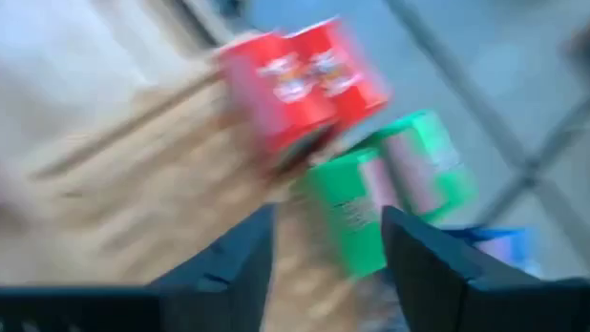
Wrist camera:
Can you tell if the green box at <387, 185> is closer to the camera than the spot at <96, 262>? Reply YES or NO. YES
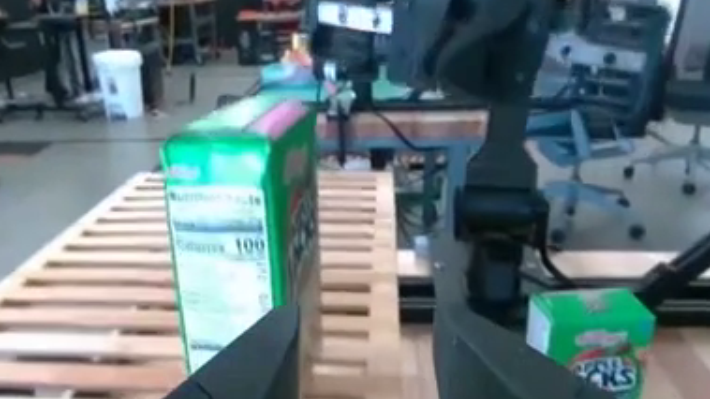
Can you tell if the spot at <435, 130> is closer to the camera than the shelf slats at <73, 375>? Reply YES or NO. NO
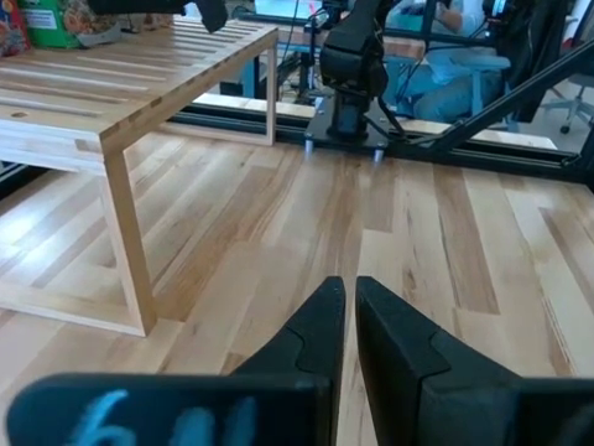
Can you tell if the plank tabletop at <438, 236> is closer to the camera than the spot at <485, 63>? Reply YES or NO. YES
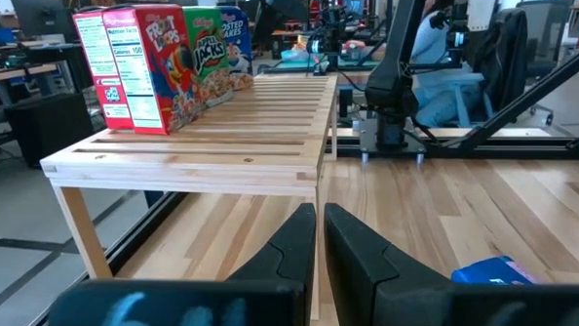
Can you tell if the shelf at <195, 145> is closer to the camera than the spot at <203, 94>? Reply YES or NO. YES
